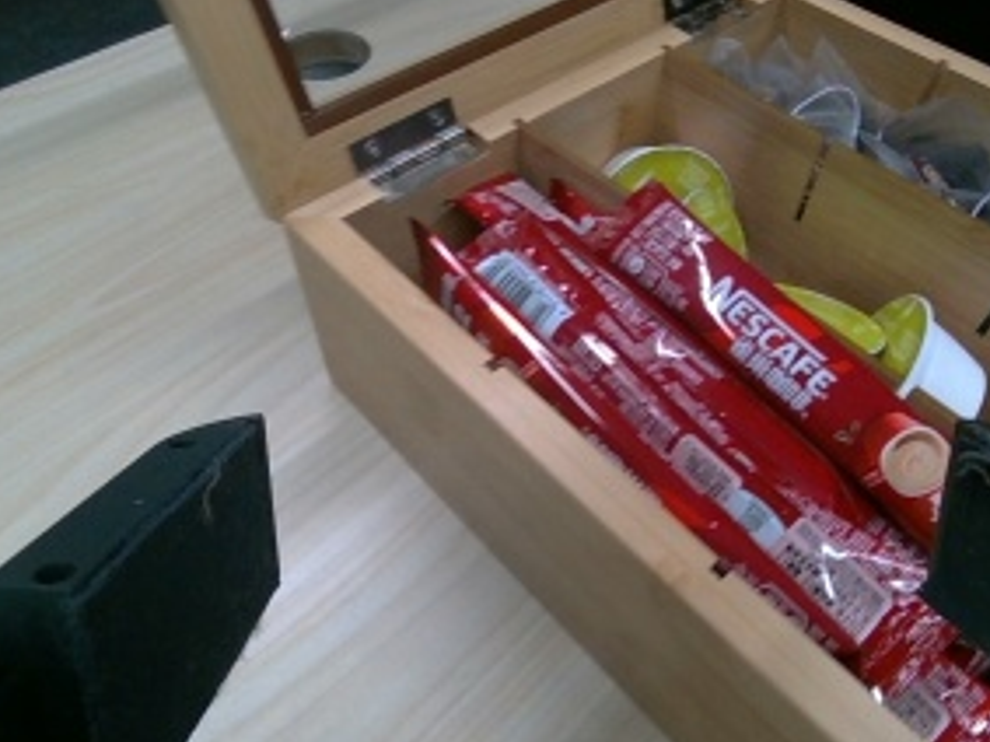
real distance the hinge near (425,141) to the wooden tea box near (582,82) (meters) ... 0.061
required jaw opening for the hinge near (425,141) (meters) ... 0.019
